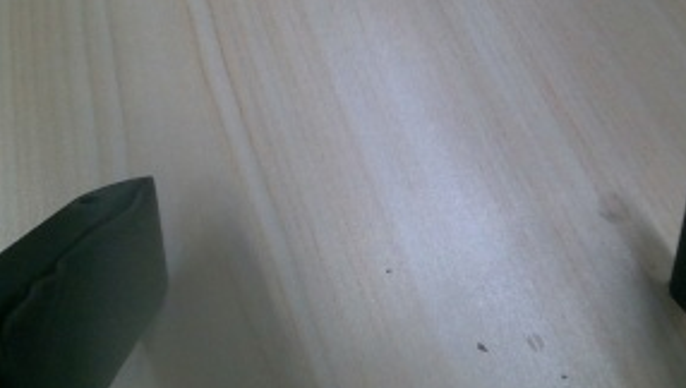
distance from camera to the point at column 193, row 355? 9.4 cm
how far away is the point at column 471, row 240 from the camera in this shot 10.0 cm
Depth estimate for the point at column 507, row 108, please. 11.1 cm
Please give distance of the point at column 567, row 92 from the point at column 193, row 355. 9.3 cm
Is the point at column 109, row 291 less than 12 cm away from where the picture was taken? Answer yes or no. yes
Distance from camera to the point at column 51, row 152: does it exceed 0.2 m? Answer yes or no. no
